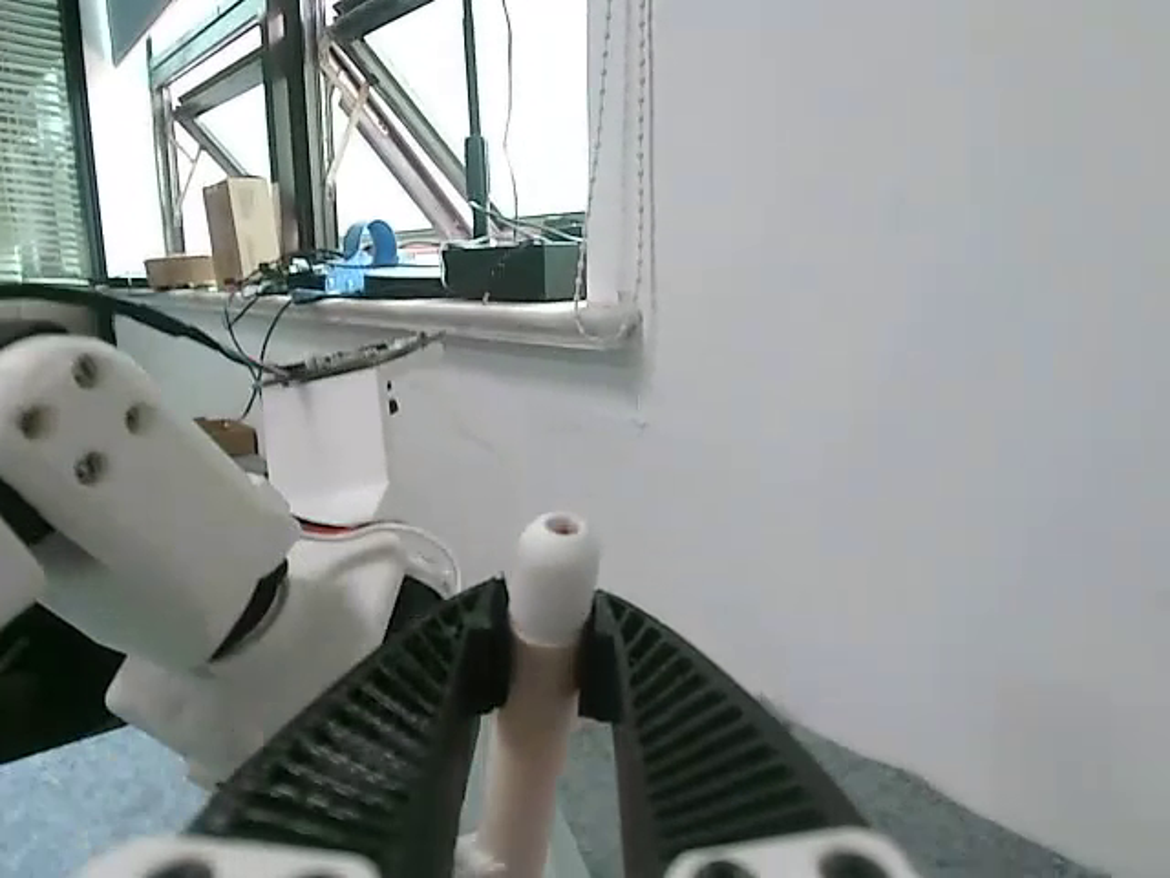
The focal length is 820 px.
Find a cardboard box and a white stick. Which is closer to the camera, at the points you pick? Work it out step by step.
Cardboard box: pixel (238, 224), depth: about 137.3 cm
White stick: pixel (553, 558), depth: about 11.5 cm
Compare the depths: 11.5 < 137.3
Answer: white stick
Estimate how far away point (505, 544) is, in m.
0.803
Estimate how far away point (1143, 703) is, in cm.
39.0
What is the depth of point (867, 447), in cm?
48.6
